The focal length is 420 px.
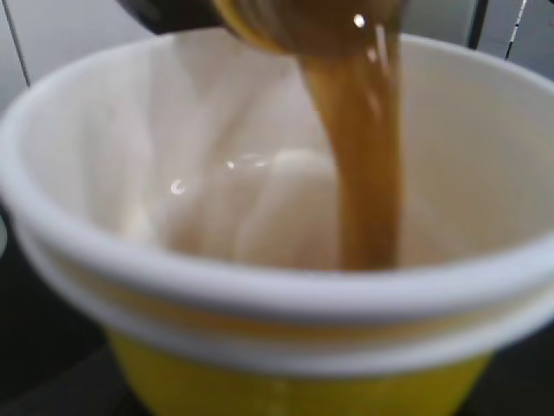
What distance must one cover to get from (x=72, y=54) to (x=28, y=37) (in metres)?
0.041

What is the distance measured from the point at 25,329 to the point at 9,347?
1.2 cm

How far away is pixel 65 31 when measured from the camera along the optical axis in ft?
1.364

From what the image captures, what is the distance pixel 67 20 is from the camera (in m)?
0.414

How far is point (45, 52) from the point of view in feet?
1.337

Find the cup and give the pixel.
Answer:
[259, 381]

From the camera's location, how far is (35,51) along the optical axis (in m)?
0.401

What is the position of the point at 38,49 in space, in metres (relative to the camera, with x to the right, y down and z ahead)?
(-0.223, -0.135, 0.402)

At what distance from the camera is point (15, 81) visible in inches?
15.45

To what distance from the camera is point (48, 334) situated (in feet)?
0.778

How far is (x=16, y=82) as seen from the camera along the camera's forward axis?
39.4cm

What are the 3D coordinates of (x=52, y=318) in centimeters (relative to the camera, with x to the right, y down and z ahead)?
(-12.8, 7.1, 24.4)

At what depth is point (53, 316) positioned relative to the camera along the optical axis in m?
0.245

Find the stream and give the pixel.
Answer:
(364, 172)
